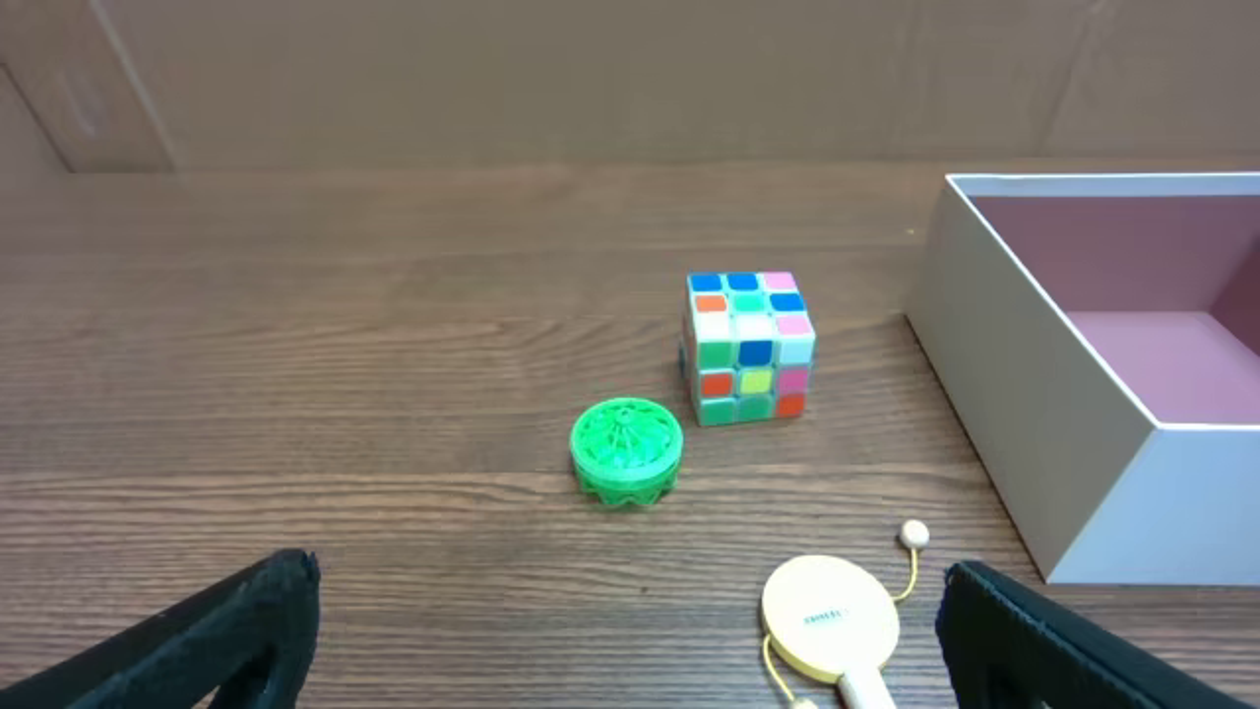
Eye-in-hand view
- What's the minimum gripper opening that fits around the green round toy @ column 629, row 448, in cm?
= 5.1
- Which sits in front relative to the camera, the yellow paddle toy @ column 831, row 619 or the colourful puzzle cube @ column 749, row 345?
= yellow paddle toy
